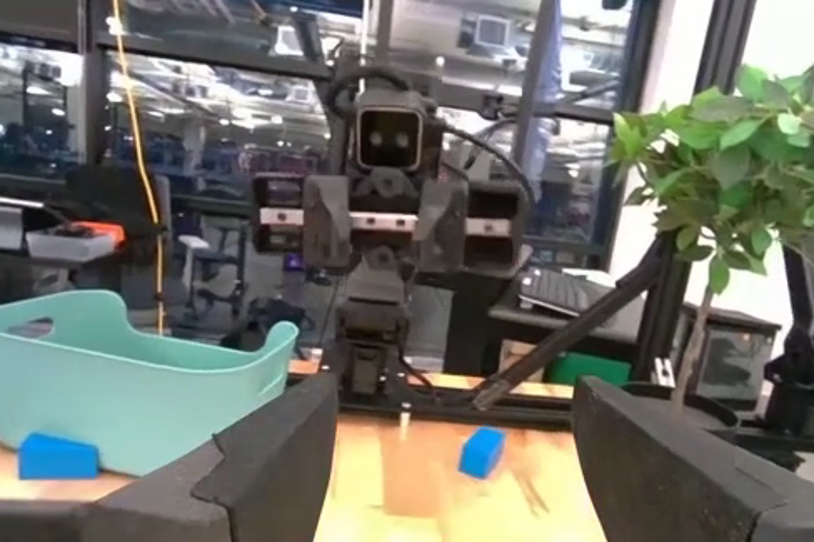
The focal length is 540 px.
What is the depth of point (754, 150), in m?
0.445
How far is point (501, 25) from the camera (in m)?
3.292
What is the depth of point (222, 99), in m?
3.201
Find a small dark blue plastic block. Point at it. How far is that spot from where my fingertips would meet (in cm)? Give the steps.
Where the fingertips would meet: at (457, 400), depth ≈ 11.0 cm
Small dark blue plastic block: at (52, 457), depth ≈ 45.1 cm
Forward = object depth - fingertip depth = 45.1 - 11.0 = 34.1 cm
Right of the fingertips ≈ -30.9 cm
Down from the fingertips ≈ 10.9 cm
Total distance = √(forward² + right² + down²) = √(34.1² + (-30.9)² + 10.9²) = 47.3 cm
